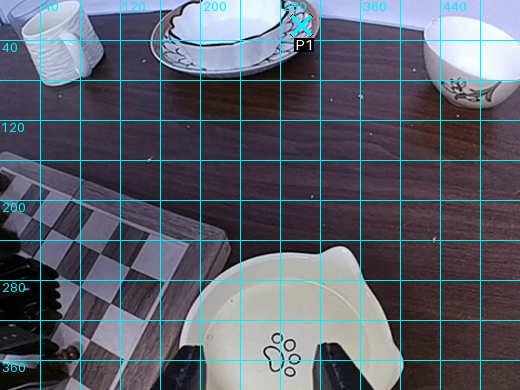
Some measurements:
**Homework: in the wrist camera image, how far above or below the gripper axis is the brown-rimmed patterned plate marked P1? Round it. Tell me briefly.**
Target offset 7 centimetres up.

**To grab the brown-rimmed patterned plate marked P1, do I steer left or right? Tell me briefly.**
Right, as far as I can tell.

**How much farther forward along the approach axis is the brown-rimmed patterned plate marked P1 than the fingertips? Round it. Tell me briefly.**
Around 37 centimetres forward.

